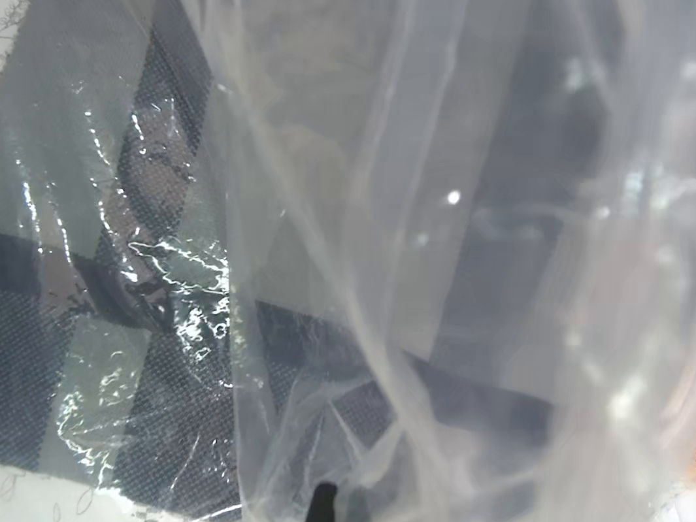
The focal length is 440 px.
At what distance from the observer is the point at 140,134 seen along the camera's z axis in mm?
192

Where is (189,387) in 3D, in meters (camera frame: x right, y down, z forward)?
(-0.069, 0.052, 0.190)

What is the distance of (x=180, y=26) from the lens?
198mm

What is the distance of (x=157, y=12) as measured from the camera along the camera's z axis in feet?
0.649

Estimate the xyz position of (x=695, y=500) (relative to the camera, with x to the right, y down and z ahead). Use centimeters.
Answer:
(17.0, 11.0, 22.5)

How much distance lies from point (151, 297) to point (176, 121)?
0.242 ft

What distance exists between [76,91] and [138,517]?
18.4 centimetres

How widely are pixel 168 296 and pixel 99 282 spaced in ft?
0.106

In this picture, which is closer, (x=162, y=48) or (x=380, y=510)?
(x=380, y=510)

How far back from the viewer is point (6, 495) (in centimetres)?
19.5

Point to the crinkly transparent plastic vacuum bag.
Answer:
(478, 204)

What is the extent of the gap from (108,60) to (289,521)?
0.207 metres

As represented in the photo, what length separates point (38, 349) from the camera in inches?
7.56

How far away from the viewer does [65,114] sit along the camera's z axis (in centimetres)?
19.3

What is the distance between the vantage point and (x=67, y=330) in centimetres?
19.2

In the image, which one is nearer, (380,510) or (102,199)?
(380,510)

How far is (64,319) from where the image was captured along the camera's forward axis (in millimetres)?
192
